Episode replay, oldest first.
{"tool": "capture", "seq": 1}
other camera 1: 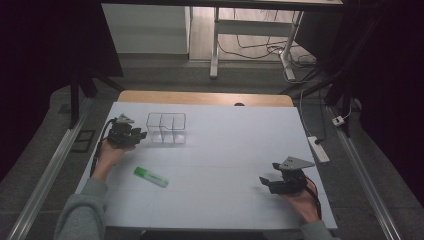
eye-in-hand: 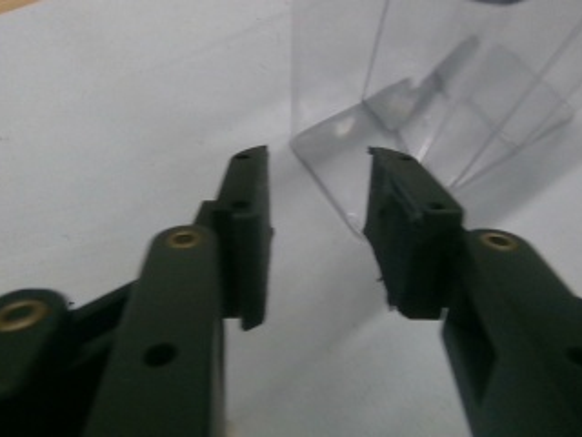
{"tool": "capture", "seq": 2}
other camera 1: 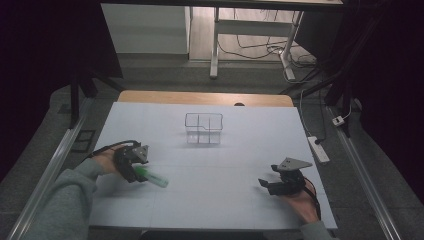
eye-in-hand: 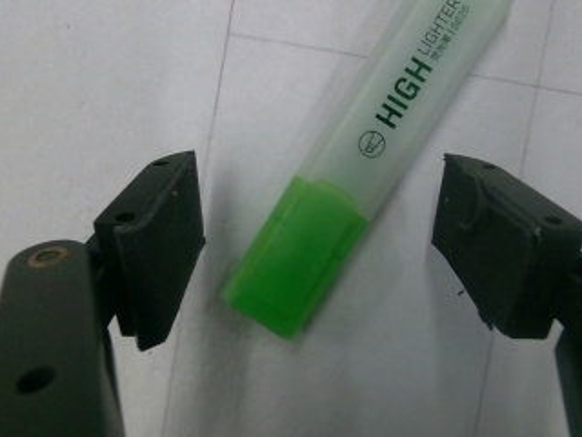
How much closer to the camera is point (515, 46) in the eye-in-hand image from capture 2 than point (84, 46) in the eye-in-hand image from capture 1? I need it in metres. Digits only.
0.083
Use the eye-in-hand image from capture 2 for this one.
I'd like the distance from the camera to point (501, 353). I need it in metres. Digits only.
0.115
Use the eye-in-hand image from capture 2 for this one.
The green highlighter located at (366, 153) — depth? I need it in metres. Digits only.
0.102
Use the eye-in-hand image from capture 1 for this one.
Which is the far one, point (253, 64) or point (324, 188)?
point (253, 64)
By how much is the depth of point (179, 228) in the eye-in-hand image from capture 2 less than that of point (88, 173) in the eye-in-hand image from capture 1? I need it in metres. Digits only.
0.072
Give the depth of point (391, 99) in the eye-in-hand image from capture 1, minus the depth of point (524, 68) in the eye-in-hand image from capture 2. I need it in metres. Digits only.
0.069
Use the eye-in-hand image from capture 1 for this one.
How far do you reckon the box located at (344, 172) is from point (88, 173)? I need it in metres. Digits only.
0.106
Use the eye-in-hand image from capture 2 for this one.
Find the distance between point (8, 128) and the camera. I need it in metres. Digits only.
0.116
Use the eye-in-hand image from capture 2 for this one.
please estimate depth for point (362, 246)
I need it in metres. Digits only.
0.115
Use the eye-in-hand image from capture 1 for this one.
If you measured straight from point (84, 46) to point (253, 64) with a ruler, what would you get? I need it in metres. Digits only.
0.085
